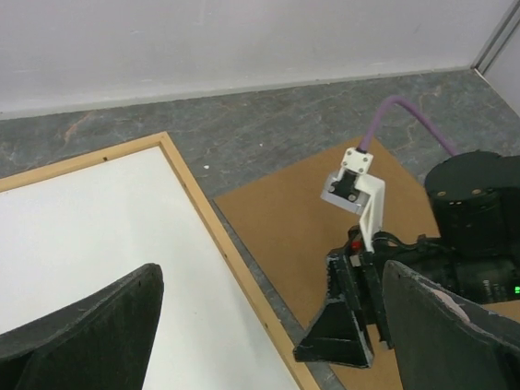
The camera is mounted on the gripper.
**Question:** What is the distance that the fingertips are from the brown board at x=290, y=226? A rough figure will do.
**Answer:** I estimate 407 millimeters.

